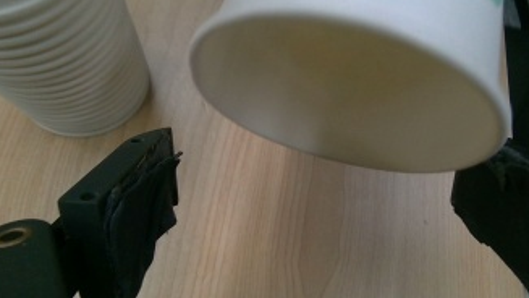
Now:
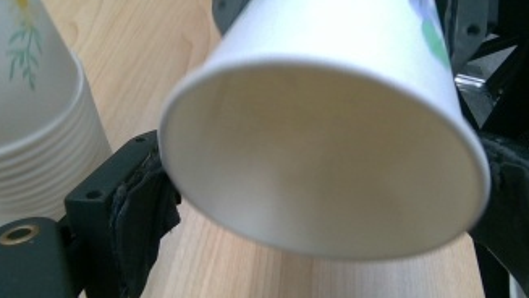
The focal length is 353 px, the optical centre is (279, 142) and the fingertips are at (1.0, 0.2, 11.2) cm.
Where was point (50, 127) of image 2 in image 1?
out of view
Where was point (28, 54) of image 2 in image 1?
out of view
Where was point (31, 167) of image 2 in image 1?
[46, 35]
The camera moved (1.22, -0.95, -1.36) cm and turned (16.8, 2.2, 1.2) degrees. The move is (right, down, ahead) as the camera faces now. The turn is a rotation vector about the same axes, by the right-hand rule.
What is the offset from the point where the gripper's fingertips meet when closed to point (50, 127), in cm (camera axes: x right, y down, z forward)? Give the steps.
Match in image 1: out of view, so can't triangulate
Depth ≈ 13.5 cm
Right of the camera = (x - centre x) · depth / focal length = (50 - 279) · 13.5 / 353 = -8.8 cm
Down from the camera = (y - centre y) · depth / focal length = (127 - 142) · 13.5 / 353 = -0.6 cm
Offset = (right, down, depth) - fingertips = (-8.8, -0.6, 13.5) - (1.0, 0.2, 11.2) = (-9.8, -0.8, 2.3) cm
Between the fingers? no
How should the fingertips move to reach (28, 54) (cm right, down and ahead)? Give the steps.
Match in image 1: out of view, so can't triangulate
Depth ≈ 11.7 cm
Right of the camera ≈ -8.5 cm
Down from the camera ≈ -3.0 cm
Offset = (right, down, depth) - fingertips = (-8.5, -3.0, 11.7) - (1.0, 0.2, 11.2) = (-9.5, -3.2, 0.5) cm
Between the fingers? no
